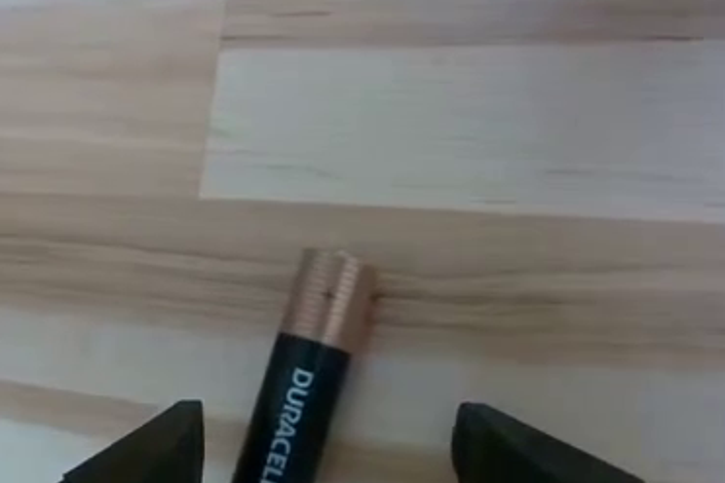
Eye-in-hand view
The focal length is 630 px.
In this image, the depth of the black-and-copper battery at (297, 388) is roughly 10.5 centimetres.
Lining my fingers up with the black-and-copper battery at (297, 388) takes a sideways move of 0.6 centimetres left.
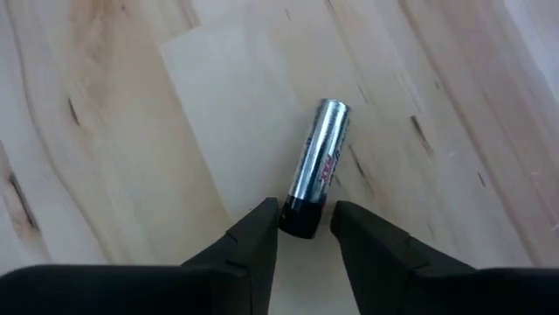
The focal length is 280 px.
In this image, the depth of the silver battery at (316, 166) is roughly 9.5 centimetres.
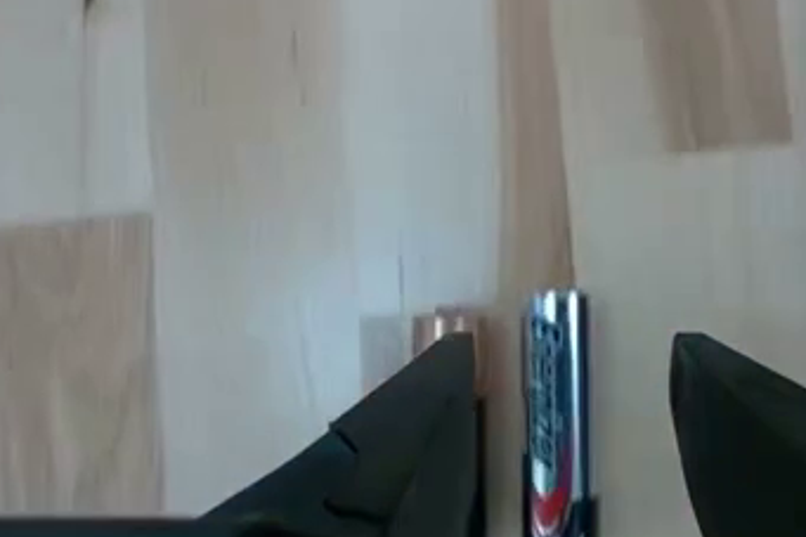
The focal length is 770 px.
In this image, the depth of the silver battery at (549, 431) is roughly 13.2 centimetres.
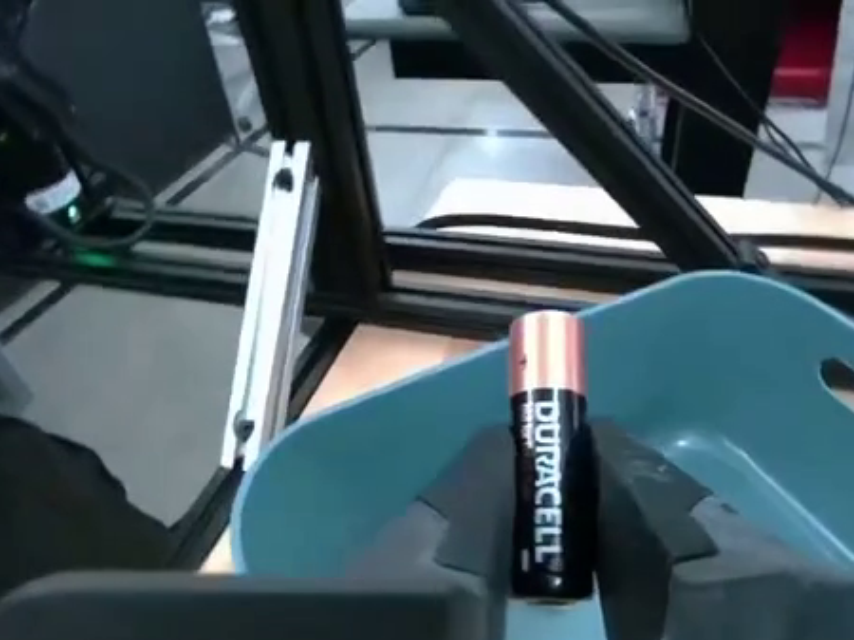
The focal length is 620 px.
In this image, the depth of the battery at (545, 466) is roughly 9.1 centimetres.
